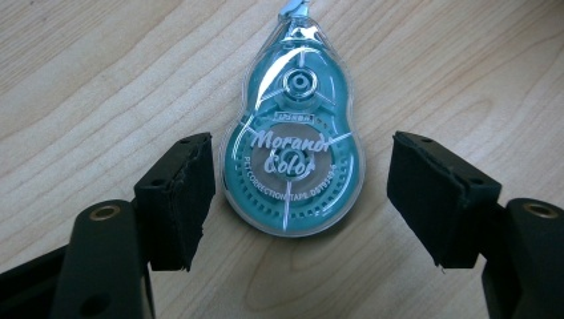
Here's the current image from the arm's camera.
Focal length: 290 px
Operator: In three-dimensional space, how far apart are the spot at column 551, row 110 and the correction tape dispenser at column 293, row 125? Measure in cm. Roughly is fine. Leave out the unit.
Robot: 11
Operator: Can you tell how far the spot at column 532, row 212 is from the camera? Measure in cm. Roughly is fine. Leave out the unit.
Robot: 6
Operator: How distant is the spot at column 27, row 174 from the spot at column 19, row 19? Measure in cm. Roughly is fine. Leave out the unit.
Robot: 7
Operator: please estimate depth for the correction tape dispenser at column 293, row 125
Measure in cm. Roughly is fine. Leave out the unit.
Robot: 10
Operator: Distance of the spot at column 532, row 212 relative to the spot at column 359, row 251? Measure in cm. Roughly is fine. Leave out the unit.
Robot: 6
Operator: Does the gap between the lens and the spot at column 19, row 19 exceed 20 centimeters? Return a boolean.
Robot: false
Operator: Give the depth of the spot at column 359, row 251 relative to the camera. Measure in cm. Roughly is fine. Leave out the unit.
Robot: 11
